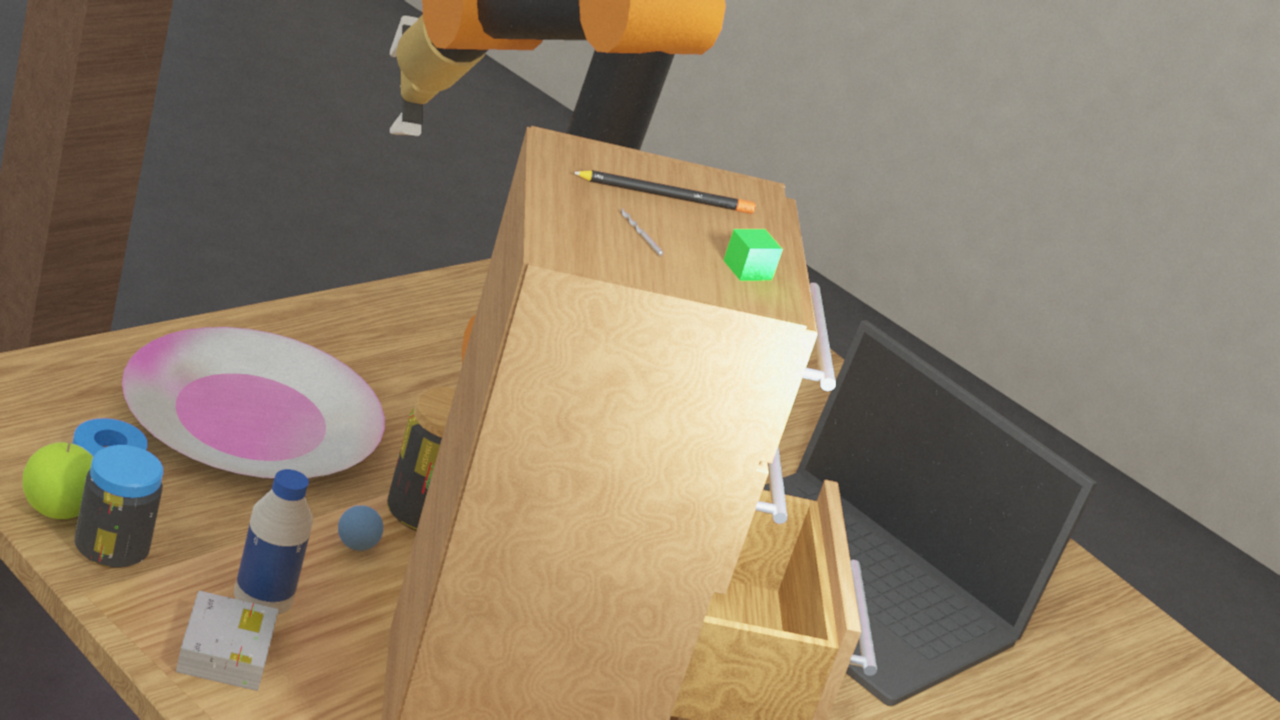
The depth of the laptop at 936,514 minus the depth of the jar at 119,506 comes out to 35 centimeters.
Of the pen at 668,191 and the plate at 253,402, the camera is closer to the pen.
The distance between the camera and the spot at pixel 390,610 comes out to 240 centimeters.
